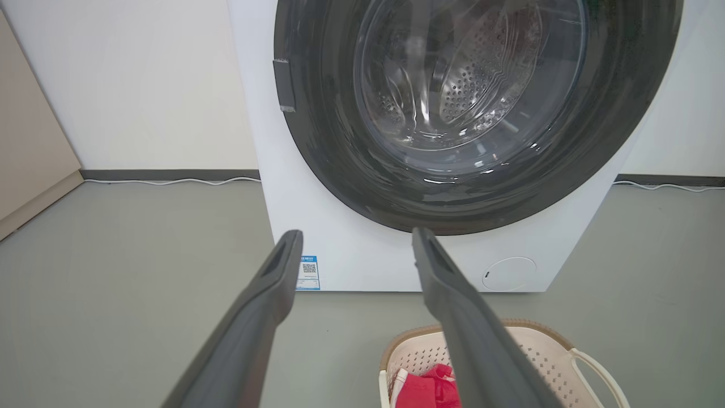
Q: From where this photo was taken, how far away is the spot at pixel (258,62)? I need it in millimetres.
A: 280 mm
